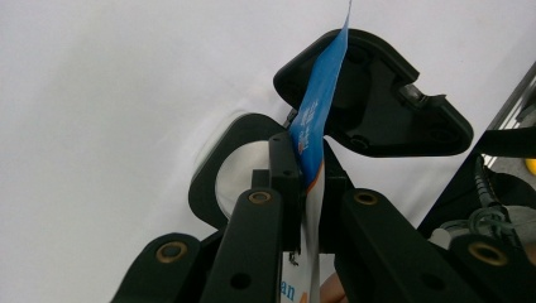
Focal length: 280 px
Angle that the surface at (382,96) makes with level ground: 79°
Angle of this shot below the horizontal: 75°
